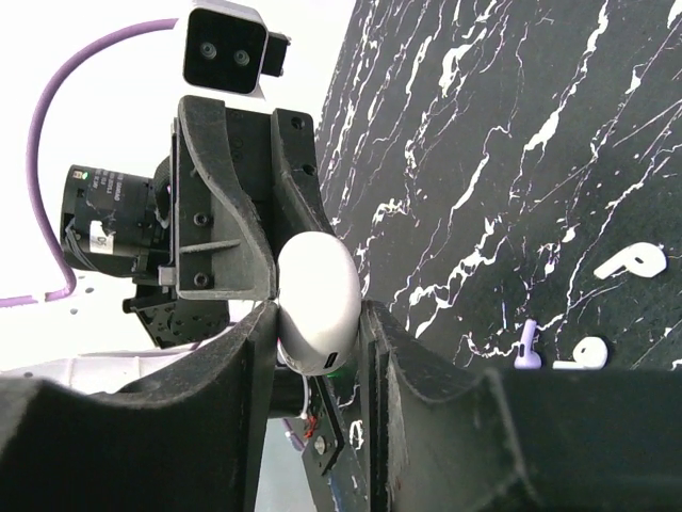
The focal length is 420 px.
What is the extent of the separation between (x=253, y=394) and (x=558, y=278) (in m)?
0.210

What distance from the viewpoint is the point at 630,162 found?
212 millimetres

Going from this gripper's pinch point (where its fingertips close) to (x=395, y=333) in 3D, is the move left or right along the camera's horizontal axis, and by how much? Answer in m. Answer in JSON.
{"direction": "right", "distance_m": 0.022}

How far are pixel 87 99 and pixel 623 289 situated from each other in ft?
2.030

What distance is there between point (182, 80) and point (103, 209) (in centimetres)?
9.2

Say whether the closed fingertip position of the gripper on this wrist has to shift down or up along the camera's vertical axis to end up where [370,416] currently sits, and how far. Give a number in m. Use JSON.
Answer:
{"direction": "down", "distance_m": 0.018}

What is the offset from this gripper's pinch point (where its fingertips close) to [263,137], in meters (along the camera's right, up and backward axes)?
(-0.035, 0.084, -0.079)

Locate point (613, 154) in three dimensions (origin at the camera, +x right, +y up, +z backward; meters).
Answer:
(0.144, 0.056, -0.220)

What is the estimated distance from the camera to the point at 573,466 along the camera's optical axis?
0.098 feet

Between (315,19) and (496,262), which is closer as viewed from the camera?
(496,262)

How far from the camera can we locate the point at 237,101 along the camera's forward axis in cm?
23.7

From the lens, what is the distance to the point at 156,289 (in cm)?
33.1

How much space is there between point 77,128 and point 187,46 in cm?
44.1

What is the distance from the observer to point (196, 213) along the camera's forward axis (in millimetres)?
202

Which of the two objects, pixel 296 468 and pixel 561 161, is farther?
pixel 296 468

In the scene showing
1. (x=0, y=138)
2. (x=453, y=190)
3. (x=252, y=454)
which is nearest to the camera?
(x=252, y=454)

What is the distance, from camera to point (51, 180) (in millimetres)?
585

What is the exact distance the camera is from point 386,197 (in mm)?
421

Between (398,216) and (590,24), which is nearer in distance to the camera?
(590,24)

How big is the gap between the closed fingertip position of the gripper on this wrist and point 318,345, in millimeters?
20

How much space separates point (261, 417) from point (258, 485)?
0.60 inches

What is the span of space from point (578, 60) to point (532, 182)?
74mm

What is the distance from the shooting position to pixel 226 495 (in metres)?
0.075

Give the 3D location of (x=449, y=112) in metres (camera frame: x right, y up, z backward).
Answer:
(0.089, 0.122, -0.345)

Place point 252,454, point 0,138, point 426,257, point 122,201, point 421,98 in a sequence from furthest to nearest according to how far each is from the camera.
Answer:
point 0,138
point 421,98
point 426,257
point 122,201
point 252,454

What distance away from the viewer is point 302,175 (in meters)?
0.208

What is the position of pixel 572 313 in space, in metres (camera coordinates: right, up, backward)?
(0.129, -0.030, -0.232)
